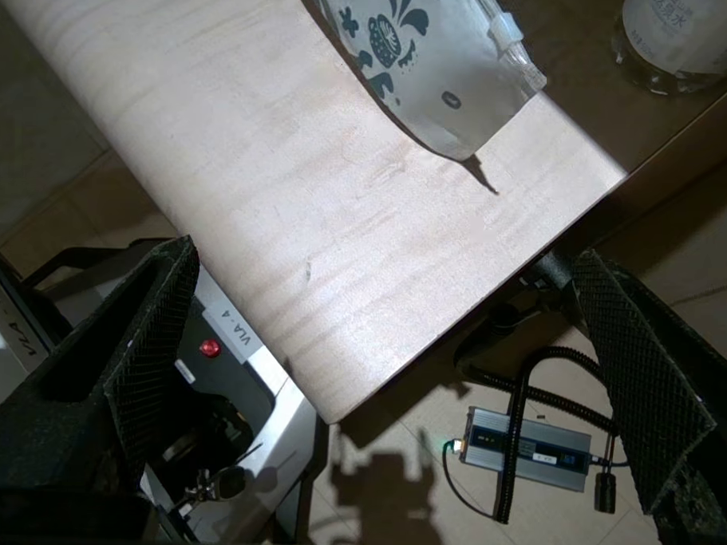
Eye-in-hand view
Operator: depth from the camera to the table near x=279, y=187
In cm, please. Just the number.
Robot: 28
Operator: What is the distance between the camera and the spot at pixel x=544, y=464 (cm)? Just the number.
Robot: 93
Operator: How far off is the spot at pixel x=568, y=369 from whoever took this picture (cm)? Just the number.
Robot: 102
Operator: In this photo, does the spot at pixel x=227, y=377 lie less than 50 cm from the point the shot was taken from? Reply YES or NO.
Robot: NO
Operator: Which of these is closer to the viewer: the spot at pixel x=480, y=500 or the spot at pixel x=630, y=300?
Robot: spot at pixel x=630, y=300
